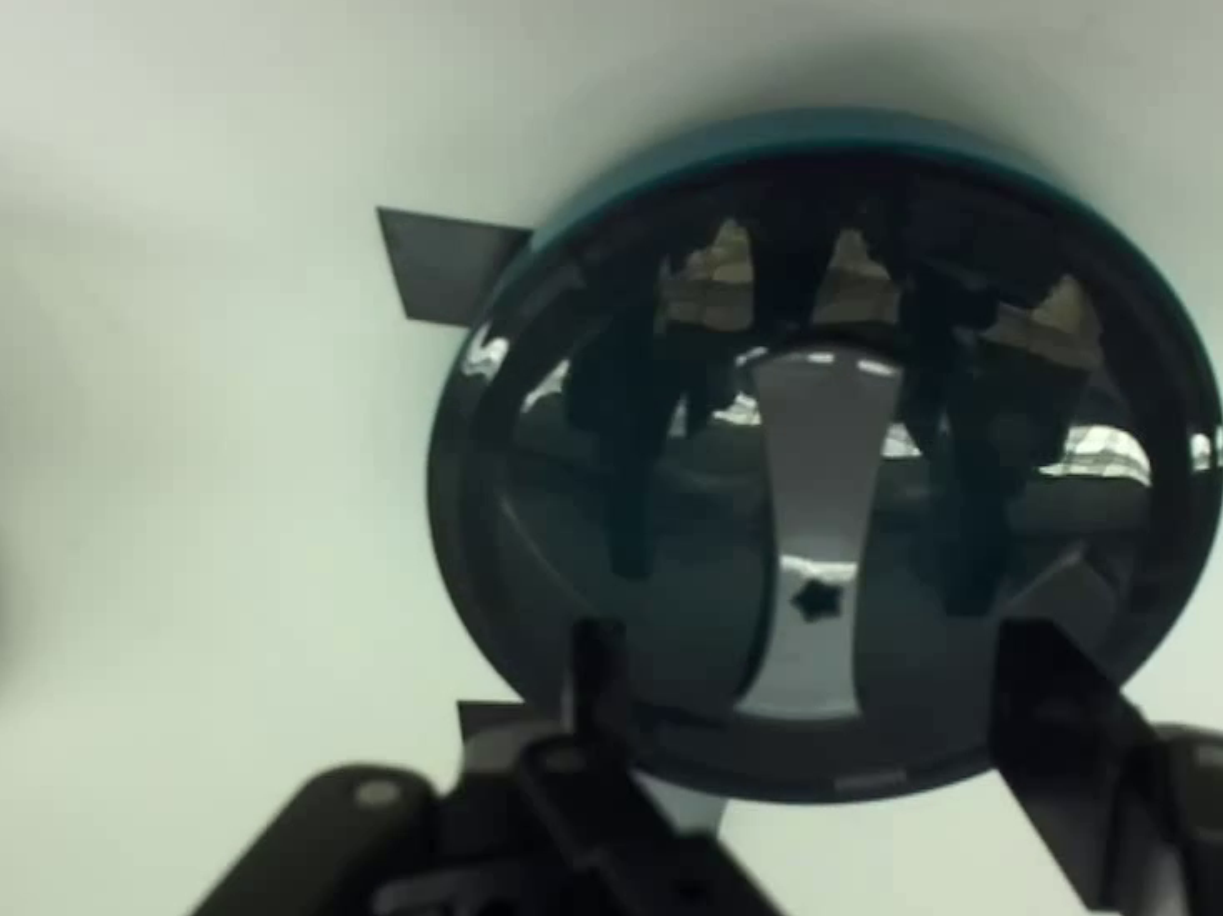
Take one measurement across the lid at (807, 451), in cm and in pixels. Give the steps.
Actual size ≈ 11.1 cm
Edge pixels: (503, 272), (1152, 654)
Apparent size = sqrt((1152 - 503)^2 + (654 - 272)^2) = 753 px
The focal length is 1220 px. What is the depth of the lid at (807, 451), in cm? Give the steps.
Depth = focal length * actual size / apparent size = 1220 * 11.1 / 753 = 18.0 cm
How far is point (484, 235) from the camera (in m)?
0.190
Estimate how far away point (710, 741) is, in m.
0.203
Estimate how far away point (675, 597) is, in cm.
18.6
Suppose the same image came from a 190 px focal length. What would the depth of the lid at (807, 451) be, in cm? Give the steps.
Depth = focal length * actual size / apparent size = 190 * 11.1 / 753 = 2.8 cm
